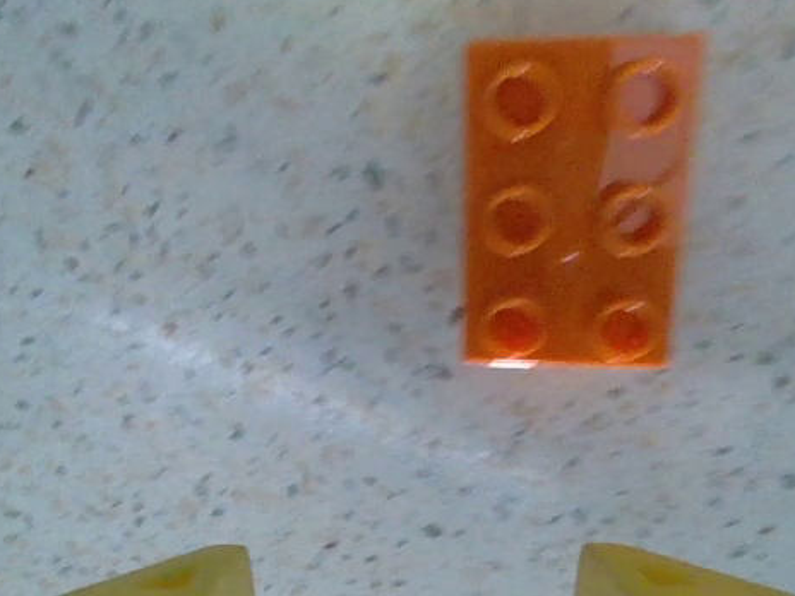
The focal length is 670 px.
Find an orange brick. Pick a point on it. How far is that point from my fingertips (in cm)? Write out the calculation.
Where the fingertips would meet: at (413, 577), depth ≈ 9.3 cm
Orange brick: at (578, 124), depth ≈ 9.1 cm
Forward = object depth − fingertip depth = 9.1 − 9.3 = -0.2 cm
Right of the fingertips ≈ 2.3 cm
Down from the fingertips ≈ -6.3 cm
Straight-line distance = √(forward² + right² + down²) = √((-0.2)² + 2.3² + (-6.3)²) = 6.7 cm
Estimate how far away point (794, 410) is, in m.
0.122
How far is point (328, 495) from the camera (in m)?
0.142
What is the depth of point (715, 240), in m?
0.114
